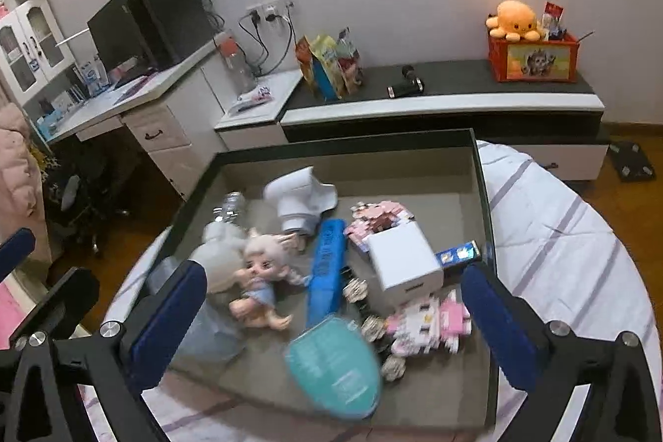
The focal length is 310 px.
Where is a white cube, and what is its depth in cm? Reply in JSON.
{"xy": [404, 265], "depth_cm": 18.3}
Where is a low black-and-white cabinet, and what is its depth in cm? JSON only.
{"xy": [436, 105], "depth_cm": 90.5}
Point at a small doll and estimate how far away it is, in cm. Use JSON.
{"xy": [258, 284], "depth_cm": 21.8}
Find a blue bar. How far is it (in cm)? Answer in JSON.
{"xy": [325, 269], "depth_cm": 23.5}
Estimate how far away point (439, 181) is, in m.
0.278
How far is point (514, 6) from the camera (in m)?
0.745
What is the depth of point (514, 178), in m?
0.258
